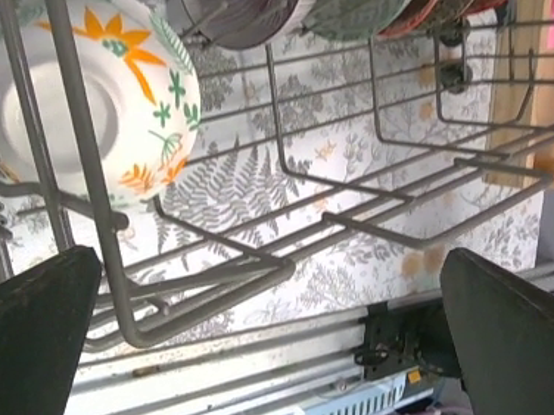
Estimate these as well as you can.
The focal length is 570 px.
Query: Find the distance between pixel 461,308 and the camera. I need it in cm. No need to be exact. Say it as you would aloud.
Result: fourteen centimetres
Query: What is the direct line distance between pixel 485,364 and pixel 463,122, in cm? No need to be exact. Say it as you would aloud.
Result: fifty-three centimetres
Query: How far would I have to move to get from pixel 461,308 to pixel 545,349 in a straight line, in cm? No need to be exact. Say it as you would aloud.
Result: four centimetres
Query: What depth does the camera see pixel 314,146 at, in cm? No need to be exact. Say it as you would aloud.
Result: fifty centimetres
Query: Which is nearest the camera out of pixel 463,122 and pixel 545,349?
Result: pixel 545,349
Query: Guess how far pixel 510,186 is from the lens. I need it in cm. No need to be exact. Say it as you would aloud.
Result: sixty-six centimetres
